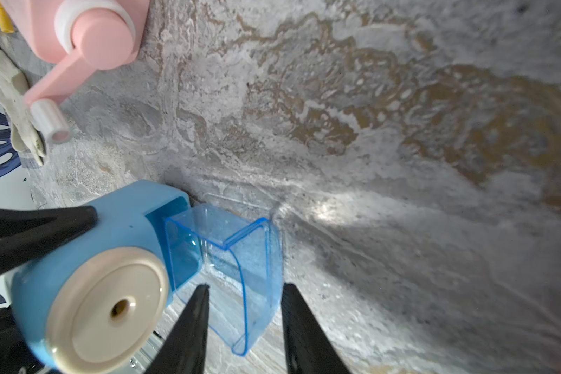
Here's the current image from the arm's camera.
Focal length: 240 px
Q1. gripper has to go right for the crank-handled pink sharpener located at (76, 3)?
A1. No.

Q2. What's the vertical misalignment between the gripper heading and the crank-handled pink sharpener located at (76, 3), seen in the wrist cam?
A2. 10.1 centimeters up.

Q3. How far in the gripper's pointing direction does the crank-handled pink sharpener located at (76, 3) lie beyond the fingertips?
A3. 6.3 centimeters.

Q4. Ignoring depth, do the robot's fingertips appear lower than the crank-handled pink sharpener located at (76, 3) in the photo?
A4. Yes.

